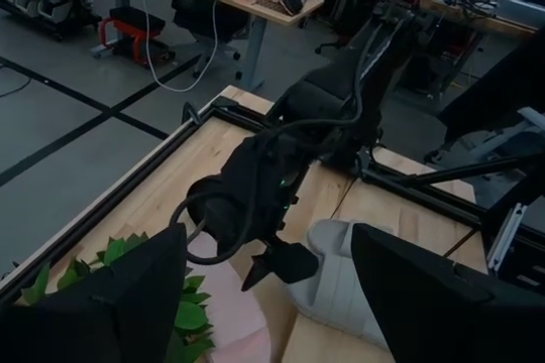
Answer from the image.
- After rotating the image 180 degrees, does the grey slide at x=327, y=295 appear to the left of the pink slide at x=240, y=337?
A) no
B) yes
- B)
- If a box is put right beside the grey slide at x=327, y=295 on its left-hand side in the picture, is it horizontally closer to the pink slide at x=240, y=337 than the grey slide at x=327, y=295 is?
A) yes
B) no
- A)
